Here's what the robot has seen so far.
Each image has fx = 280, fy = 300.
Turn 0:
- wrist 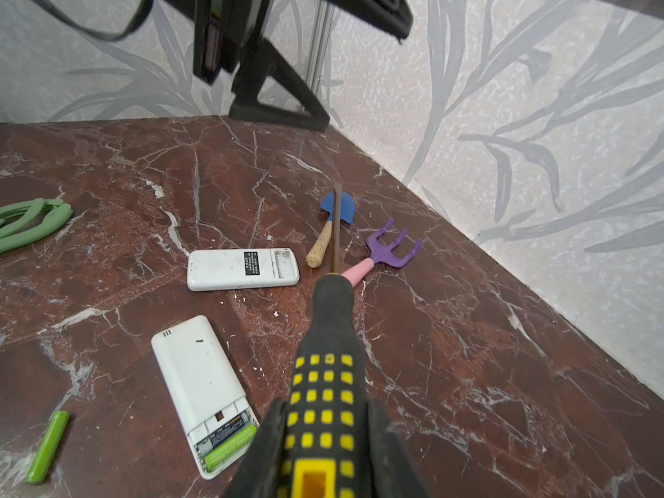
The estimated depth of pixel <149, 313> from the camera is 29.5 centimeters.
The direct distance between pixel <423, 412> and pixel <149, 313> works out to 31.3 centimeters.
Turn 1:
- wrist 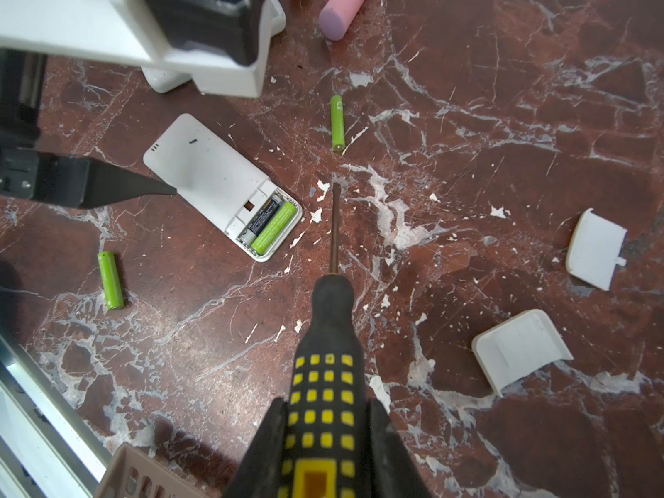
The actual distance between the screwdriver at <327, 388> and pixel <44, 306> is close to 26.8 centimeters.
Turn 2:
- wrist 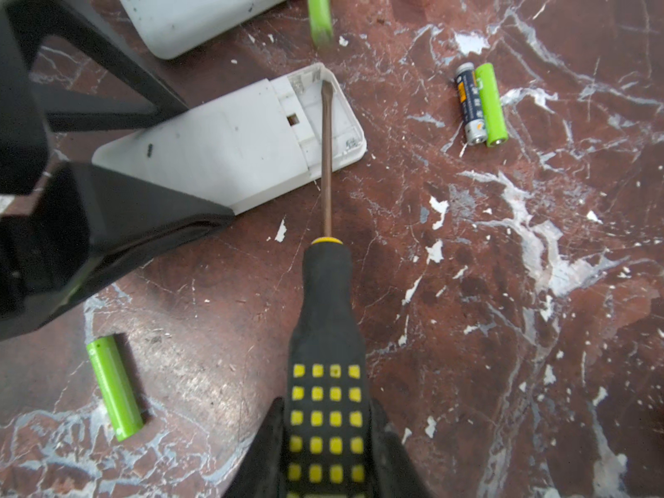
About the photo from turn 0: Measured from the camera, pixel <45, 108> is 50.3 centimeters away.
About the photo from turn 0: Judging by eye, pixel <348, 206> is 51.6 centimeters from the camera.
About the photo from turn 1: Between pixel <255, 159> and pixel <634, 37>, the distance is 34.4 centimeters.
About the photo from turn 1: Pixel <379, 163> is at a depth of 23.6 centimeters.
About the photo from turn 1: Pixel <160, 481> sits 17.4 centimeters from the camera.
